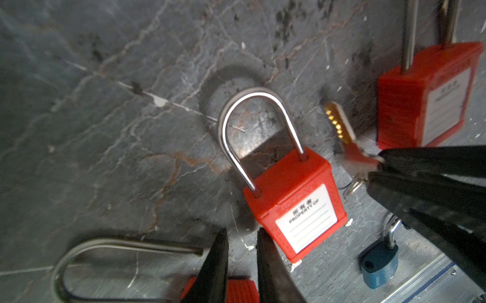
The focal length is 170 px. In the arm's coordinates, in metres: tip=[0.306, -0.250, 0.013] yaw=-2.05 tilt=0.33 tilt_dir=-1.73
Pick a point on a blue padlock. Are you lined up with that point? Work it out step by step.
Blue padlock: at (380, 259)
Going straight down, the gripper lands at: (238, 234)
Error right in the image ≈ 0.133 m
Error up in the image ≈ -0.067 m
Image right, in the arm's axes = (cos(yaw), sin(yaw)) = (cos(-2.05), sin(-2.05)) = (-0.461, -0.887)
Image up, in the arm's axes = (-sin(yaw), cos(yaw)) = (0.887, -0.461)
Move = error right × image right + error up × image up = 0.133 × (-0.461, -0.887) + (-0.067) × (0.887, -0.461) = (-0.121, -0.087) m
Target = tip + move = (0.306, -0.250) + (-0.121, -0.087) = (0.185, -0.337) m
Distance to move = √((-0.121)² + (-0.087)²) = 0.149 m
Lined up (within 0.02 m)? 0.149 ≥ 0.02, so no
